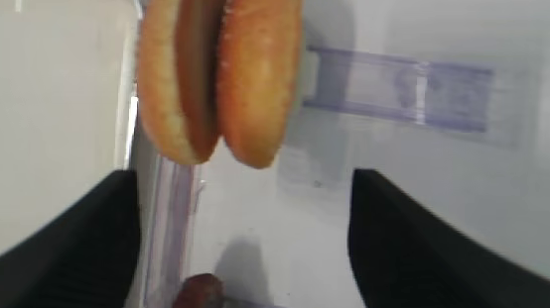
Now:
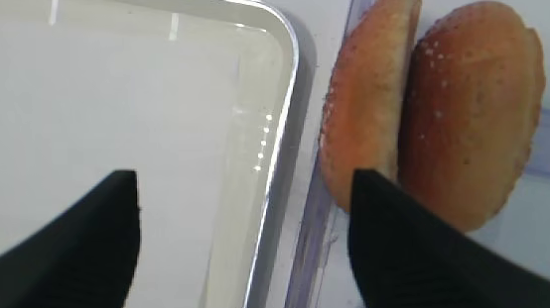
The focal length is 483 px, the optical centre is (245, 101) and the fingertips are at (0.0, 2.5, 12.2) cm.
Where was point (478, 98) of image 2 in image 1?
[247, 47]
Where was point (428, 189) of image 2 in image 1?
[225, 131]
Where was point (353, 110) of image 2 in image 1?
[142, 65]
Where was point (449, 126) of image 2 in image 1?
[231, 73]
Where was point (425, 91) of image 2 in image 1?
[220, 43]
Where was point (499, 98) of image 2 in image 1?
[263, 45]
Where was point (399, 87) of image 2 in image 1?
[174, 41]
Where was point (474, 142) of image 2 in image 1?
[247, 86]
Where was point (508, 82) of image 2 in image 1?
[270, 30]
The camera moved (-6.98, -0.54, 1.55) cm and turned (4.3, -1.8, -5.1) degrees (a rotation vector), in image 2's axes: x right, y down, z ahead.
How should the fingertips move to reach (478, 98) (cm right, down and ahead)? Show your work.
Same point in image 1: (247, 47)
Lens distortion: small
Without the rotation = (247, 47) rotated by (-4.3, 1.8, 5.1) degrees = (265, 84)
Parallax in x = 265 - 478 = -213 px
Pixels from centre = 265 - 245 = 20 px
Depth = (focal length · move right - pixels from centre · move ahead) / parallax = (483 · (-6.98) - 20 · 1.55) / (-213) = (-3371.34 - 31) / (-213) = -3402.34 / (-213) = 16.0 cm
Right of the camera = (x - centre x) · depth / focal length = (478 - 245) · 16.0 / 483 = 7.7 cm
Down from the camera = (y - centre y) · depth / focal length = (98 - 101) · 16.0 / 483 = -0.1 cm
From the fingertips = (right, down, depth) - fingertips = (7.7, -0.1, 16.0) - (0.0, 2.5, 12.2) = (7.7, -2.6, 3.8) cm
Would closing now pinch that exact spot? no
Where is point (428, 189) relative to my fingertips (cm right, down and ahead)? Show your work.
Same point in image 1: (225, 131)
Lens distortion: small
Without the rotation = (225, 131) rotated by (-4.3, 1.8, 5.1) degrees = (236, 166)
Parallax in x = 236 - 428 = -192 px
Pixels from centre = 236 - 245 = -9 px
Depth = (focal length · move right - pixels from centre · move ahead) / parallax = (483 · (-6.98) - (-9) · 1.55) / (-192) = (-3371.34 - (-13.95)) / (-192) = -3357.39 / (-192) = 17.5 cm
Right of the camera = (x - centre x) · depth / focal length = (428 - 245) · 17.5 / 483 = 6.6 cm
Down from the camera = (y - centre y) · depth / focal length = (189 - 101) · 17.5 / 483 = 3.2 cm
From the fingertips = (right, down, depth) - fingertips = (6.6, 3.2, 17.5) - (0.0, 2.5, 12.2) = (6.6, 0.7, 5.3) cm
Would closing now pinch that exact spot? no
